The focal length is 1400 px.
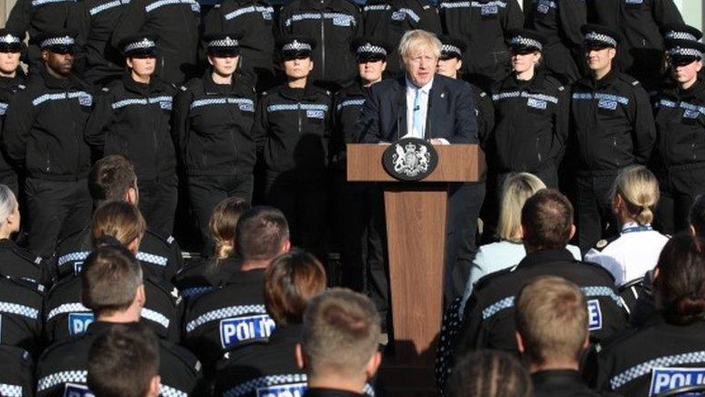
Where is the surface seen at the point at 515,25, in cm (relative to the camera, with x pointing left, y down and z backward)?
(-130, -138, -1117)

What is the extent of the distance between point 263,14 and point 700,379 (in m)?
6.99

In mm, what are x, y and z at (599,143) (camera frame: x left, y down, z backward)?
(-1822, -406, -10294)

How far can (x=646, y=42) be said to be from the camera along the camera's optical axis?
11.3m

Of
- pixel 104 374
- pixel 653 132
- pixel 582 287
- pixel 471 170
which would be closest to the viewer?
pixel 104 374

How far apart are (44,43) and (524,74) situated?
3666 millimetres

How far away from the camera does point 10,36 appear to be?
1100 cm

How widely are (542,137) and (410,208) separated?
124 inches

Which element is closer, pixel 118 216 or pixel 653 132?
pixel 118 216

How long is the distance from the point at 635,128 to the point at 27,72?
4.97m

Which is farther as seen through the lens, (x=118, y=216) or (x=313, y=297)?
(x=118, y=216)

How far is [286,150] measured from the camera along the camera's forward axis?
34.4ft

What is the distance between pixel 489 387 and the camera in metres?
3.52

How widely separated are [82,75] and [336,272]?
2.67m

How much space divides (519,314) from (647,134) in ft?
20.6

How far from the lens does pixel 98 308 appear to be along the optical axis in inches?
204

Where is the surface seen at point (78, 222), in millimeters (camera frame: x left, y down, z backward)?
(1765, 151, -9068)

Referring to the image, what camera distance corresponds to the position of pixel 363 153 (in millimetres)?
7347

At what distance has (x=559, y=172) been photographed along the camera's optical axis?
1082 centimetres

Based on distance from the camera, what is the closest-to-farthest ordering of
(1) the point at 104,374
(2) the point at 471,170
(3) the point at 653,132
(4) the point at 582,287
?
(1) the point at 104,374 < (4) the point at 582,287 < (2) the point at 471,170 < (3) the point at 653,132

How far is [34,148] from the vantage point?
1062cm

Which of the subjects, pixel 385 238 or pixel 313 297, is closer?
pixel 313 297

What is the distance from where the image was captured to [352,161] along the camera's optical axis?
735cm
